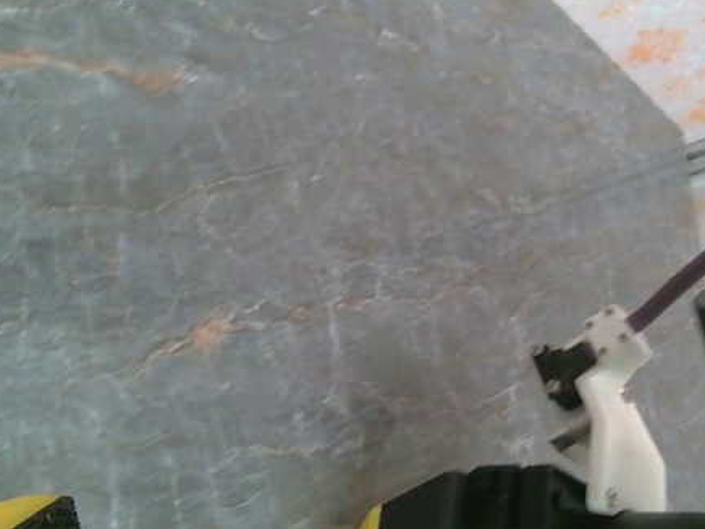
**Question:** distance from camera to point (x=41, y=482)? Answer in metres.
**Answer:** 0.191 metres

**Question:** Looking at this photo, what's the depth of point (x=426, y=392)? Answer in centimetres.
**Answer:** 31.4 centimetres

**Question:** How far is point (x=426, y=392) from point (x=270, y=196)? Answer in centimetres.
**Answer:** 12.3 centimetres

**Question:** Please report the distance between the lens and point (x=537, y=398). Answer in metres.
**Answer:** 0.380 metres

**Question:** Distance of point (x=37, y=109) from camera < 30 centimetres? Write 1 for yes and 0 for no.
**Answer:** 1

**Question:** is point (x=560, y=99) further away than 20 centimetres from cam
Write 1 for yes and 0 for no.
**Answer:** 1

